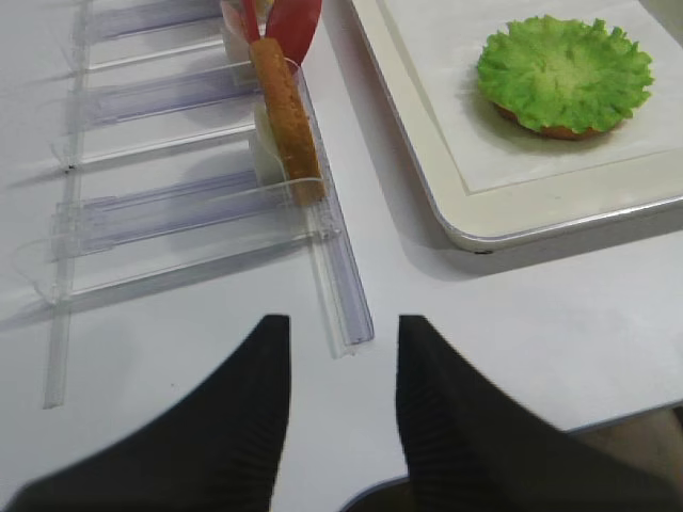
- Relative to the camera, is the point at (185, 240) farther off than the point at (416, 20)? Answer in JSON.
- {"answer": false}
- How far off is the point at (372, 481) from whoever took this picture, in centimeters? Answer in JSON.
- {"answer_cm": 26.3}
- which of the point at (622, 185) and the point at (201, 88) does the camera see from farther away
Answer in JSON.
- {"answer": "point at (201, 88)"}
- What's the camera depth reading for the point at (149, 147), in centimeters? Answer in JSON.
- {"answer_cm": 38.5}
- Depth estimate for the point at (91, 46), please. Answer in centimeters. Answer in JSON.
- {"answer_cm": 44.2}
